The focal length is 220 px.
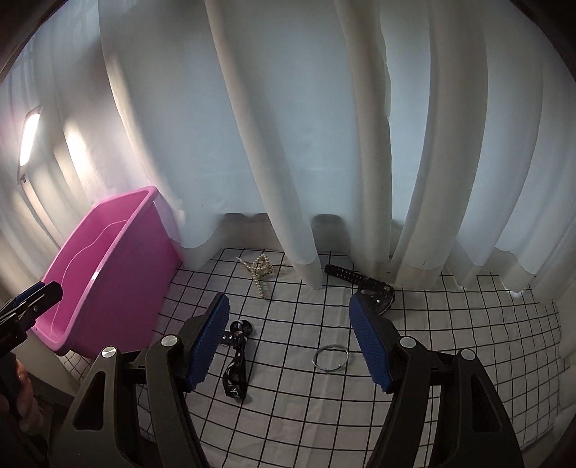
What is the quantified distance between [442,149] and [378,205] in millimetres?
108

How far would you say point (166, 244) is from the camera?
428 millimetres

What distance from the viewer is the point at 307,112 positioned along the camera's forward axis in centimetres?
27.3

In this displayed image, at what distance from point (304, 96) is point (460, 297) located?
44.2 centimetres

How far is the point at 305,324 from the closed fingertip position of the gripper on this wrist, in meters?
0.238

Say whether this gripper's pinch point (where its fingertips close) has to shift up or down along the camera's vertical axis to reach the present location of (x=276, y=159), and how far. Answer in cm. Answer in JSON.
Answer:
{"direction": "up", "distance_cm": 13.1}

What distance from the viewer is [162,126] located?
0.835 feet

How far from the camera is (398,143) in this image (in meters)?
0.275

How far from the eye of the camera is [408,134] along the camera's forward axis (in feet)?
0.860

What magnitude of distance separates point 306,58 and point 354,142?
5.38 inches

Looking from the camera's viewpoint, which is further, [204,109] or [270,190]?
[204,109]

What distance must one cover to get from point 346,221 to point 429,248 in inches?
6.01

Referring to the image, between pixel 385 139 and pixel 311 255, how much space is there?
0.204 metres

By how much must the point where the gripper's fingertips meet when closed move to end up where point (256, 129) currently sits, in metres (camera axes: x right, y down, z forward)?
(-0.036, -0.157, 0.078)

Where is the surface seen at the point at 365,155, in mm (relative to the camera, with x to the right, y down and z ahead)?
(83, -97, 218)

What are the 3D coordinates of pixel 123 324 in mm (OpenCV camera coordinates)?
(-276, 131, 272)

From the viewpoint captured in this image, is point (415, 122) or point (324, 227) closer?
point (415, 122)

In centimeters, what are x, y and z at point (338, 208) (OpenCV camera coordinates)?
(8.6, -6.3, 37.8)

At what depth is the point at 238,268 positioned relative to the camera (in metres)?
0.449

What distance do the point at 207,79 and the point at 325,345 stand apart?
45.8 cm

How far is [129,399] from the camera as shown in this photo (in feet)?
0.171

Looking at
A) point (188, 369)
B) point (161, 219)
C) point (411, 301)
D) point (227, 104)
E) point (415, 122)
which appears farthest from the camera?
point (161, 219)

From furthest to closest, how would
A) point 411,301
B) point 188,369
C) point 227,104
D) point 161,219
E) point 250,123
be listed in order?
1. point 161,219
2. point 411,301
3. point 227,104
4. point 250,123
5. point 188,369

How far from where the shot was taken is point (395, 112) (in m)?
0.247

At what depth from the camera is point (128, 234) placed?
0.935 ft

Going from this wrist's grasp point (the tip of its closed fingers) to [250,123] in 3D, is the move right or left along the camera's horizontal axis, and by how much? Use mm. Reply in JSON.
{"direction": "left", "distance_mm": 42}

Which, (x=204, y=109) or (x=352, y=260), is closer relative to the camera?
(x=204, y=109)
